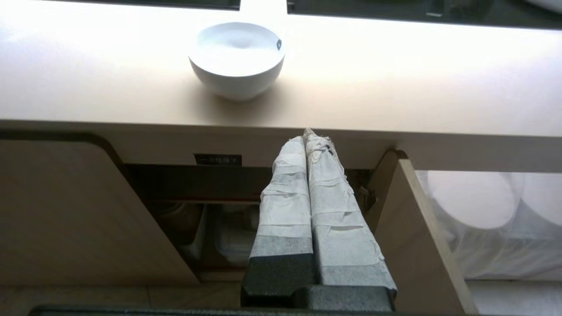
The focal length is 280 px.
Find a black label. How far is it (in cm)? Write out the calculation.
Pixel: (205, 159)
Edges: (195, 159), (241, 160)
Size in pixels = √((241 − 195)² + (160 − 159)²) = 46 px
Physical size ≈ 7.0 cm
Distance from the camera = focal length × physical size / size in pixels = 280 × 7.0 / 46 = 42.6 cm
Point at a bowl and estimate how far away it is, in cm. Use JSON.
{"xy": [237, 57], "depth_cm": 38.3}
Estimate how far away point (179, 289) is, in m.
1.172
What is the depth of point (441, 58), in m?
0.459
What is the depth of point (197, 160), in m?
0.430
